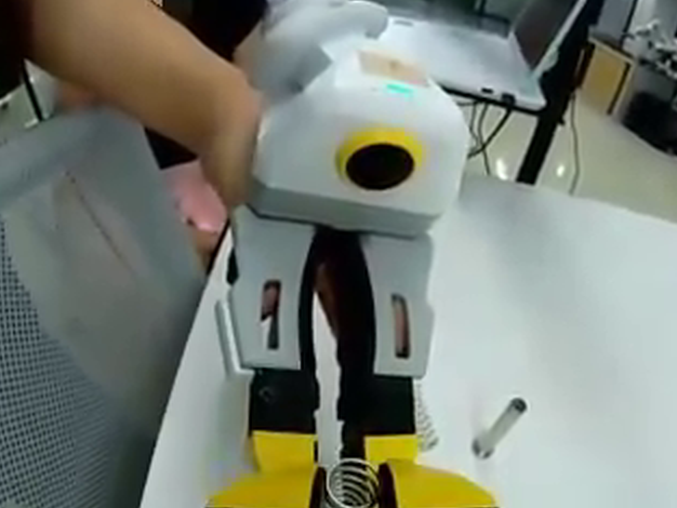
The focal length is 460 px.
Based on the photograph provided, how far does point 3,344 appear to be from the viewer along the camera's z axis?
0.187 meters

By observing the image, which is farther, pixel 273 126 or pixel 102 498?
pixel 102 498

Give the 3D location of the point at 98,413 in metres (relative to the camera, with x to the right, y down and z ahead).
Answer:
(-0.147, 0.097, 0.241)

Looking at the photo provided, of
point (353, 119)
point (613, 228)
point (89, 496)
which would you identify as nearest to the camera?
point (353, 119)

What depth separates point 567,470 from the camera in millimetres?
278

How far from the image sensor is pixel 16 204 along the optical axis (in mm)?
206

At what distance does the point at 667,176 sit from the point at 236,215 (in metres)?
4.583

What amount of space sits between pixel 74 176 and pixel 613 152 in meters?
4.276

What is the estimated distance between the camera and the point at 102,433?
0.239 m

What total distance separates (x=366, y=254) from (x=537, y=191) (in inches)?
21.65

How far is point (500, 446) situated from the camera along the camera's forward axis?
0.958 ft

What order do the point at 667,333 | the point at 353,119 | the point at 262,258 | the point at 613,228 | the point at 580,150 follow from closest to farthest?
the point at 353,119
the point at 262,258
the point at 667,333
the point at 613,228
the point at 580,150

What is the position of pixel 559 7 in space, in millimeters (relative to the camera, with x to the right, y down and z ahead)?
(264, -298, 448)

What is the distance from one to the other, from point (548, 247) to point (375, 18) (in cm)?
44.4

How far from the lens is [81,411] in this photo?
22.8cm

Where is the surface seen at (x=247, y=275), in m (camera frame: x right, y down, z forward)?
(-0.033, 0.008, 0.163)

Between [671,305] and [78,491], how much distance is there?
2.083 ft

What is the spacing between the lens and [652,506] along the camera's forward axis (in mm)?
252

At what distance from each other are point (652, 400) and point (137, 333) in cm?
44.3

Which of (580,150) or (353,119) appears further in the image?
(580,150)

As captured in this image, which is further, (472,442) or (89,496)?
(472,442)

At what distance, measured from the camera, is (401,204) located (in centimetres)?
15.8

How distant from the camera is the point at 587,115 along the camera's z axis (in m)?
4.276
